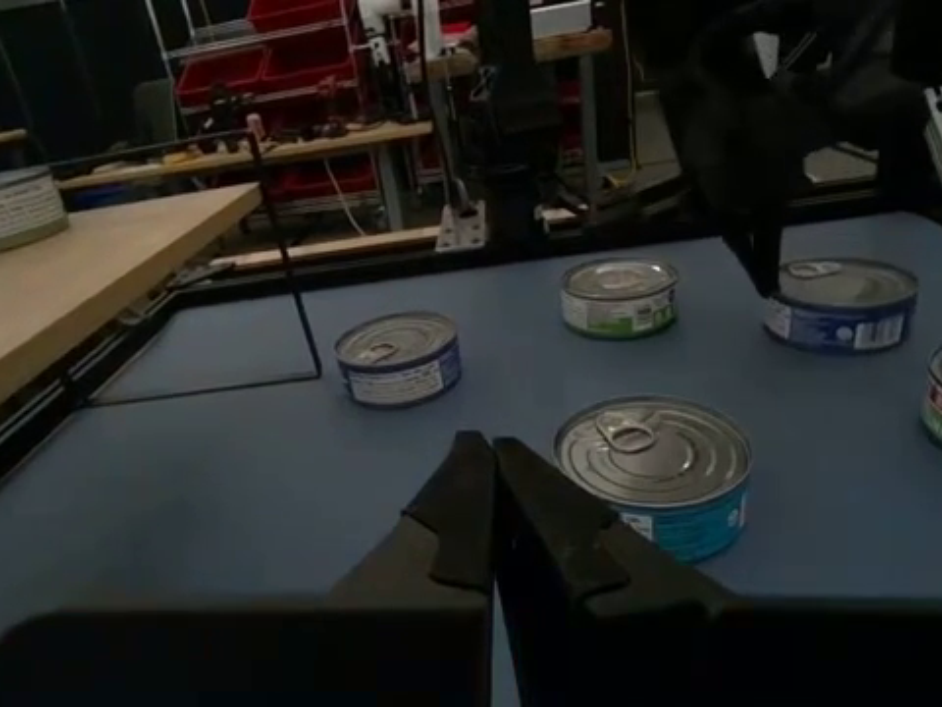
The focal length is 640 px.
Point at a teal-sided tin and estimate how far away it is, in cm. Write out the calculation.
Position in the image: (652, 462)
Edges: (591, 406), (745, 522)
Apparent span = √((745 − 591)² + (522 − 406)²) = 193 px
Actual span ≈ 8.7 cm
Depth = focal length × actual span / apparent span = 640 × 8.7 / 193 = 28.8 cm
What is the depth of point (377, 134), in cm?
248.0
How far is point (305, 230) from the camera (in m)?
3.54
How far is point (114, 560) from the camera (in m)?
0.32
